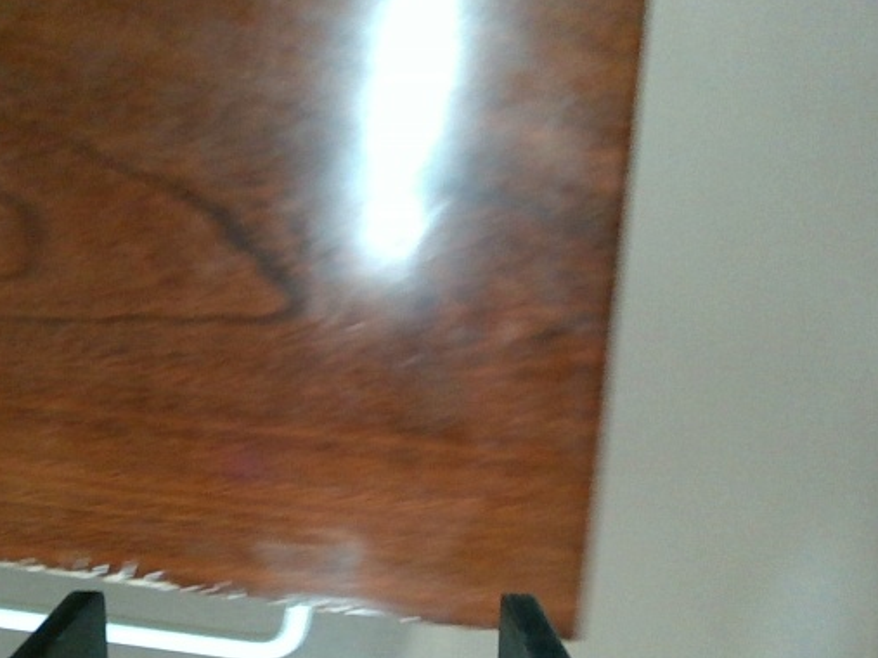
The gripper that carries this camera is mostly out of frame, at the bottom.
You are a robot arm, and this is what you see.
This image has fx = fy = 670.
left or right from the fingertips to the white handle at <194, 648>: left
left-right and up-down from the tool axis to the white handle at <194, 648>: left 50 mm, then down 57 mm
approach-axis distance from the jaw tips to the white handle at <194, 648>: 101 mm
